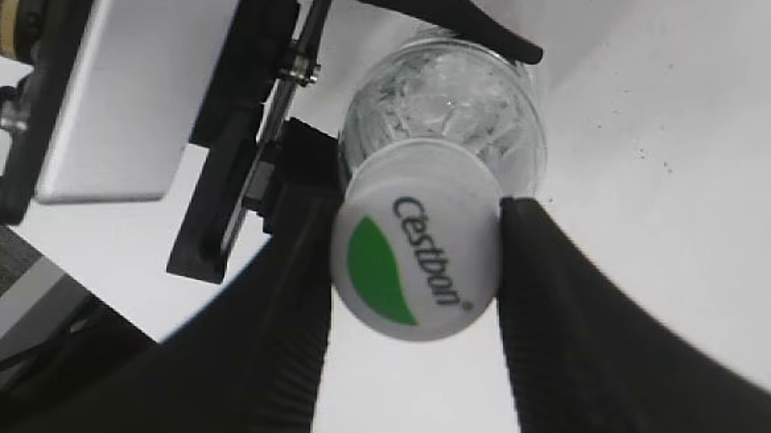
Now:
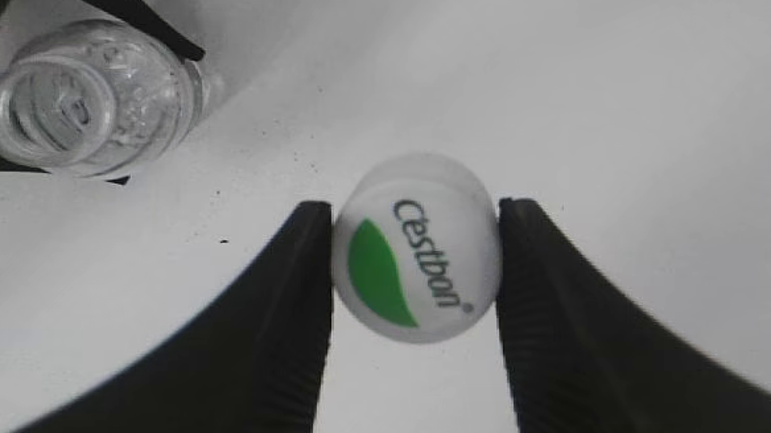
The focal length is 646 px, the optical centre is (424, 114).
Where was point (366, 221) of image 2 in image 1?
moved
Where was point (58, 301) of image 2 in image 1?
hidden
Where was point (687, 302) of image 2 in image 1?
out of view
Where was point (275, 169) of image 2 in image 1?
[617, 169]
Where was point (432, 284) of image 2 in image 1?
moved
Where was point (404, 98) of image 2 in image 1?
out of view
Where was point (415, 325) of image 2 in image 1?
moved
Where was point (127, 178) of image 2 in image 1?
hidden
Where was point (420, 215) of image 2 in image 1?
moved
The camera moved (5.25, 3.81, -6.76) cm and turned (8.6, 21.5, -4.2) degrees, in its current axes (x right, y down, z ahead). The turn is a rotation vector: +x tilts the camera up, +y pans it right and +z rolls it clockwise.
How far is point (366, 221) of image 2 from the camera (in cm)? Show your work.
Match in image 1: it moved, so can't triangulate
Depth by eye ~ 11.1 cm
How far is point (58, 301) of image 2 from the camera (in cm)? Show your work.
Match in image 1: hidden, so can't triangulate
Depth by eye ~ 32.5 cm
